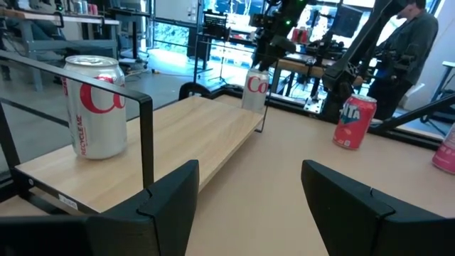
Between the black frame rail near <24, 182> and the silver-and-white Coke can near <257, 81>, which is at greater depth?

the silver-and-white Coke can

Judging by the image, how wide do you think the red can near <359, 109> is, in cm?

~6.5 cm

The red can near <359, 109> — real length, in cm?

~12.6 cm

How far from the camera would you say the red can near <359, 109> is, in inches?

~20.1 in

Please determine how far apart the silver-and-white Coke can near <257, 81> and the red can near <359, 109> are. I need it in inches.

~9.9 in

